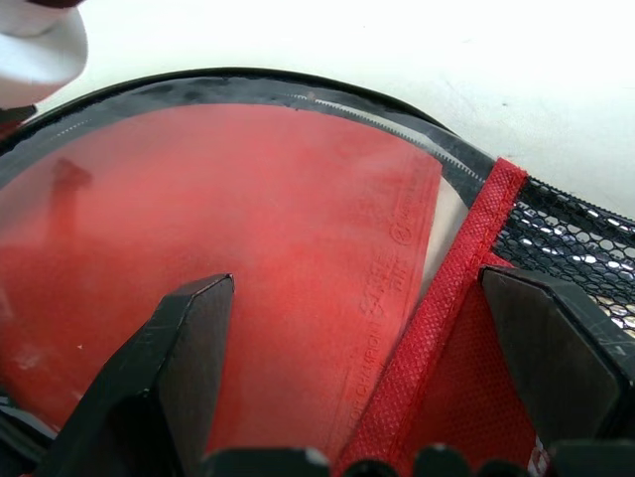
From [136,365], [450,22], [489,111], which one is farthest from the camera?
[450,22]

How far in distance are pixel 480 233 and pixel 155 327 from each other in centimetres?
9.1

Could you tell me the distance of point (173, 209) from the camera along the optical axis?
0.124 metres

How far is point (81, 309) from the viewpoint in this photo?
102 mm

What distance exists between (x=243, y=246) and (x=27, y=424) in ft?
0.212

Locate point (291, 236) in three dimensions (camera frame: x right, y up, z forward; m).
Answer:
(-0.008, 0.001, 0.119)

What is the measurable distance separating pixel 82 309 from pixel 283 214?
61 mm

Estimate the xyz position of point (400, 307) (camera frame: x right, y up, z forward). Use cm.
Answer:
(2.2, -1.8, 10.5)

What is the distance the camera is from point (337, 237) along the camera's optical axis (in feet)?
0.388

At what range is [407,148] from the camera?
0.462 ft

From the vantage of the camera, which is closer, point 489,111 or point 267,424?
point 267,424

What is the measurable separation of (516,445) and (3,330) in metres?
0.125

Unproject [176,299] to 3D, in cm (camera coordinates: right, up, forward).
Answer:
(-2.8, -1.2, 7.8)

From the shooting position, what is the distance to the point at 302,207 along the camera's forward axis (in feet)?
0.410

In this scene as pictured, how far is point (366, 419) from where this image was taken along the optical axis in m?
0.088

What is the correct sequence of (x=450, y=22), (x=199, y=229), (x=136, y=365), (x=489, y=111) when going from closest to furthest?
(x=136, y=365), (x=199, y=229), (x=489, y=111), (x=450, y=22)

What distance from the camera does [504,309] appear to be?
0.091 meters

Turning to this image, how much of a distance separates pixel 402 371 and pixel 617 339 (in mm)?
44

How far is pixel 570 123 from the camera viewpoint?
0.571 feet

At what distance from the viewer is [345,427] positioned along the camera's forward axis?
0.290 ft

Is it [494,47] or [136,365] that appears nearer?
[136,365]
